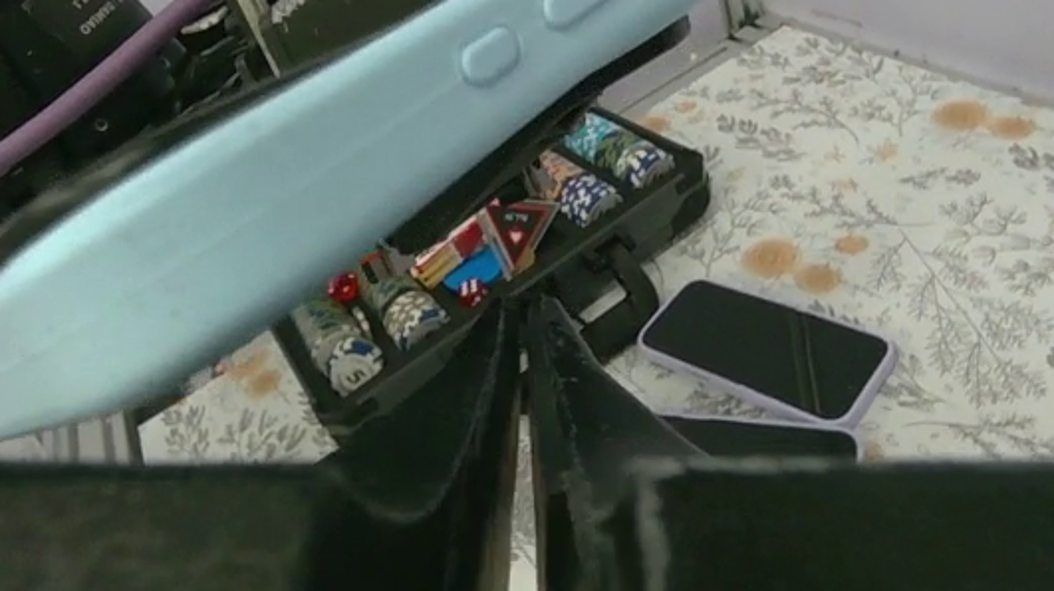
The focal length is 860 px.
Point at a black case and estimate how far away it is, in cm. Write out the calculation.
Pixel: (590, 256)
Opposite edges: (321, 423), (703, 165)
Apparent span = √((703 − 321)² + (423 − 165)²) = 461 px
Physical span ≈ 32.5 cm
Distance from the camera = focal length × physical span ÷ apparent span = 860 × 32.5 ÷ 461 = 60.6 cm
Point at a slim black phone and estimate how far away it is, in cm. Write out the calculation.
Pixel: (794, 361)
Opposite edges: (653, 317), (876, 389)
Apparent span = √((876 − 653)² + (389 − 317)²) = 234 px
Physical span ≈ 15.1 cm
Distance from the camera = focal length × physical span ÷ apparent span = 860 × 15.1 ÷ 234 = 55.5 cm
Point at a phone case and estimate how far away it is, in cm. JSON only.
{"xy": [661, 357], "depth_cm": 56.0}
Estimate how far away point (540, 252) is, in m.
0.623
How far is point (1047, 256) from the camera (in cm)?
53.1
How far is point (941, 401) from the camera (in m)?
0.477
